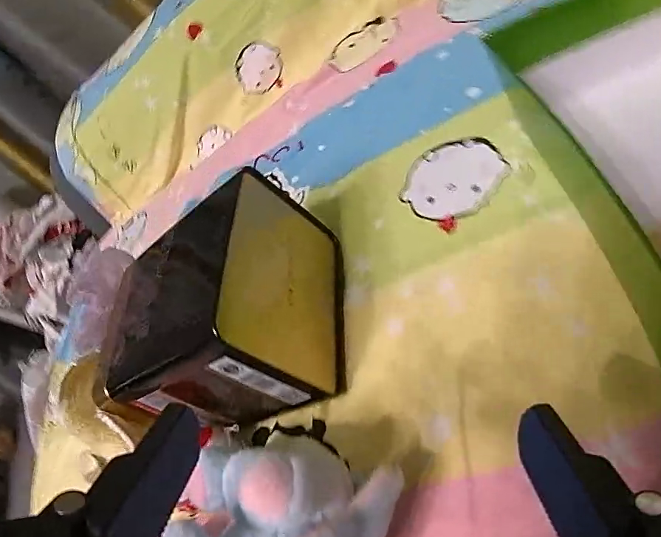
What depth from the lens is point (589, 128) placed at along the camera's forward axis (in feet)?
0.74

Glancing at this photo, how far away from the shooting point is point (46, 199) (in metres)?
0.77

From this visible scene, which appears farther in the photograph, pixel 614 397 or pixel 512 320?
pixel 512 320

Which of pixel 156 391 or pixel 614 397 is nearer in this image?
pixel 614 397

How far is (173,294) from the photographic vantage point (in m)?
0.24

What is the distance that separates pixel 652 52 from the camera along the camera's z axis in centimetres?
21.2

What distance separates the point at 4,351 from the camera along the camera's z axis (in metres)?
1.20

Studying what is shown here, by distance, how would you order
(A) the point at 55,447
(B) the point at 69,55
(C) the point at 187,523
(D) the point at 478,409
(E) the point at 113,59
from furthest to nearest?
(B) the point at 69,55 → (E) the point at 113,59 → (A) the point at 55,447 → (D) the point at 478,409 → (C) the point at 187,523

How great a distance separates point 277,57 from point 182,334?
45.7 centimetres

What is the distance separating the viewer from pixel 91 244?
0.80m

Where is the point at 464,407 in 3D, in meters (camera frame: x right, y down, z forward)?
(0.063, 0.065, 0.200)

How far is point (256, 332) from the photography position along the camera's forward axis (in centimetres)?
21.4

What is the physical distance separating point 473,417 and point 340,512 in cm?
7.6

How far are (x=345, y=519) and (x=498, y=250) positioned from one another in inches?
6.24

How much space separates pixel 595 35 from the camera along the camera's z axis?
0.21 meters

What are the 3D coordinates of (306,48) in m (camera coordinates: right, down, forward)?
(-0.035, -0.282, 0.533)

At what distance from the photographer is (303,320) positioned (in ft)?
0.83

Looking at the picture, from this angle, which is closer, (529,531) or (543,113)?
(529,531)

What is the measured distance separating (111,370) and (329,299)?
148 millimetres

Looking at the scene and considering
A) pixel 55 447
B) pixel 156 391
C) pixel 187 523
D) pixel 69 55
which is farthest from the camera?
pixel 69 55

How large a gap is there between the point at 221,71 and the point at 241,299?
466 millimetres

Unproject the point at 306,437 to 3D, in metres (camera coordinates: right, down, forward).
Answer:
(-0.015, 0.098, 0.251)

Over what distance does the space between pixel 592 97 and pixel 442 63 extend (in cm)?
15.8
